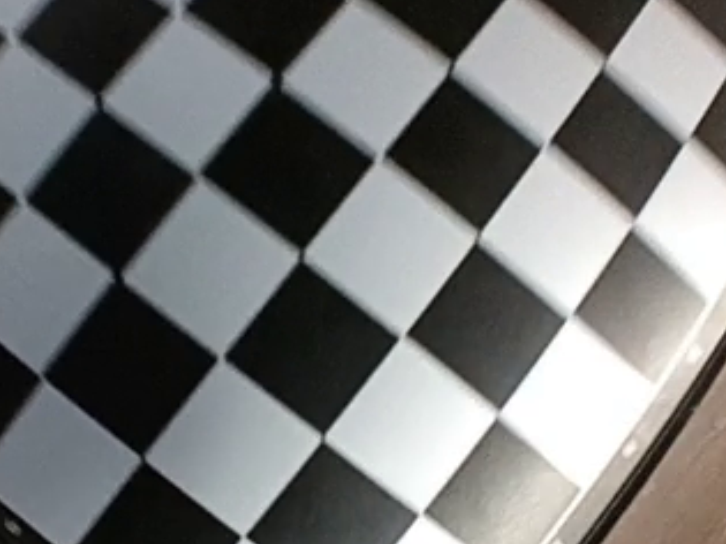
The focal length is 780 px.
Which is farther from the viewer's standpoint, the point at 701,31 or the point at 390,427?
the point at 701,31

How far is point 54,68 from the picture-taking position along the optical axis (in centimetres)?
18.4

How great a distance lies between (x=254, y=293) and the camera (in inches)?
7.31

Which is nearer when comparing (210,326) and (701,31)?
(210,326)

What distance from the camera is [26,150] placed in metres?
0.181

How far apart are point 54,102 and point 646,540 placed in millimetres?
205

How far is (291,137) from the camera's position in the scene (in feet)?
0.624

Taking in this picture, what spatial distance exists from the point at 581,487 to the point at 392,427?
0.176ft

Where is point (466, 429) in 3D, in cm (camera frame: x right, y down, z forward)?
(2.6, 3.9, 18.9)

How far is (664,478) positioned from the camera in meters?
0.213

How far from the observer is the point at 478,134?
0.196 meters

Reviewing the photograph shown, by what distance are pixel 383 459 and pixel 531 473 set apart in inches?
1.53

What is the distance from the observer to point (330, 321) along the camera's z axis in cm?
18.7

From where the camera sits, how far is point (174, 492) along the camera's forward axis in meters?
0.179

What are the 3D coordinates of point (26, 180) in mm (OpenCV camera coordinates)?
(-83, -24, 181)

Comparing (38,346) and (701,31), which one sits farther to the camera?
(701,31)

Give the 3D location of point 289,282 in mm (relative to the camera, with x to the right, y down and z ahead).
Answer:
(-18, 3, 187)

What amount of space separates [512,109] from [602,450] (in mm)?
91

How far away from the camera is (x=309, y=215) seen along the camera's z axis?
0.620 feet

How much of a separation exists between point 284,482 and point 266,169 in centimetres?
7.7

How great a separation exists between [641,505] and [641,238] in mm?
77
